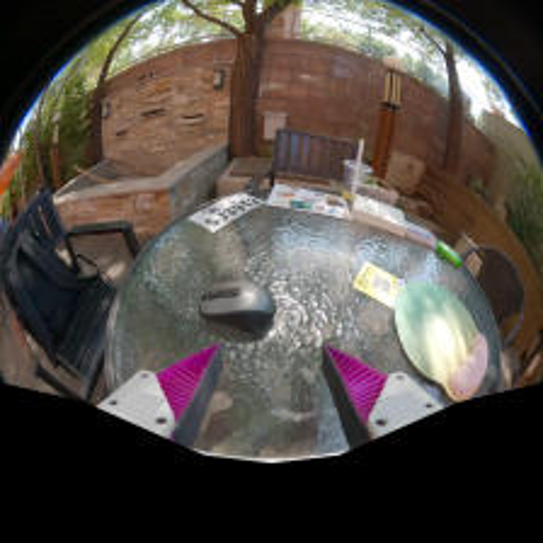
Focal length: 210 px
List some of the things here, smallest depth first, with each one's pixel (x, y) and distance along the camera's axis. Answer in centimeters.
gray computer mouse: [246, 306], 23.0 cm
green oval mouse pad: [435, 330], 24.8 cm
yellow card: [372, 279], 32.9 cm
white box: [364, 209], 47.0 cm
colorful printed paper: [284, 195], 54.1 cm
black chair: [294, 151], 104.9 cm
white box: [275, 122], 251.1 cm

